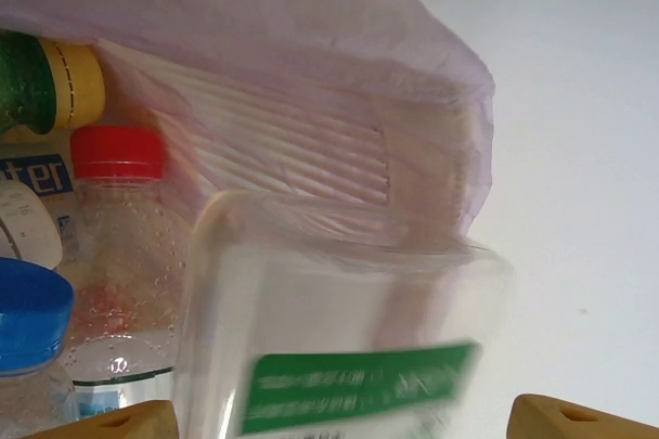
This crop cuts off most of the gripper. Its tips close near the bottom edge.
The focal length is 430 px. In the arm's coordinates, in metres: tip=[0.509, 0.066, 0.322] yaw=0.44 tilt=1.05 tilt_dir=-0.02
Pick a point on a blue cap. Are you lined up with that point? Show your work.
Blue cap: at (24, 313)
Spot straight below the gripper: (52, 237)
Gap right in the picture ≈ -0.023 m
Gap up in the picture ≈ 0.008 m (measured in the arm's xy plane; from this camera angle, the point appears below the landing spot)
Picture right, in the arm's axes = (cos(yaw), sin(yaw)) = (cos(0.44), sin(0.44)) = (0.905, 0.426)
Picture up, in the arm's axes = (-sin(yaw), cos(yaw)) = (-0.426, 0.905)
Move = gap right · picture right + gap up · picture up = -0.023 · (0.905, 0.426) + 0.008 · (-0.426, 0.905) = (-0.024, -0.003) m
Target = tip + move = (0.509, 0.066) + (-0.024, -0.003) = (0.485, 0.063) m
Distance to move = √((-0.024)² + (-0.003)²) = 0.024 m
Lined up (within 0.02 m)? 0.024 ≥ 0.02, so no
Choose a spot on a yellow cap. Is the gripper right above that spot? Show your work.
Yellow cap: at (82, 86)
Spot straight below the gripper: (52, 237)
Gap right in the picture ≈ 0.039 m
Gap up in the picture ≈ 0.029 m
Picture right, in the arm's axes = (cos(yaw), sin(yaw)) = (cos(0.44), sin(0.44)) = (0.905, 0.426)
Picture up, in the arm's axes = (-sin(yaw), cos(yaw)) = (-0.426, 0.905)
Move = gap right · picture right + gap up · picture up = 0.039 · (0.905, 0.426) + 0.029 · (-0.426, 0.905) = (0.023, 0.043) m
Target = tip + move = (0.509, 0.066) + (0.023, 0.043) = (0.532, 0.109) m
Distance to move = √(0.023² + 0.043²) = 0.049 m
Lined up (within 0.02 m)? 0.049 ≥ 0.02, so no
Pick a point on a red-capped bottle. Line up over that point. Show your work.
Red-capped bottle: at (116, 248)
Spot straight below the gripper: (52, 237)
Gap right in the picture ≈ 0.020 m
Gap up in the picture ≈ -0.030 m
Picture right, in the arm's axes = (cos(yaw), sin(yaw)) = (cos(0.44), sin(0.44)) = (0.905, 0.426)
Picture up, in the arm's axes = (-sin(yaw), cos(yaw)) = (-0.426, 0.905)
Move = gap right · picture right + gap up · picture up = 0.020 · (0.905, 0.426) + (-0.030) · (-0.426, 0.905) = (0.031, -0.019) m
Target = tip + move = (0.509, 0.066) + (0.031, -0.019) = (0.540, 0.047) m
Distance to move = √(0.031² + (-0.019)²) = 0.036 m
Already lined up (within 0.02 m)? 0.036 ≥ 0.02, so no
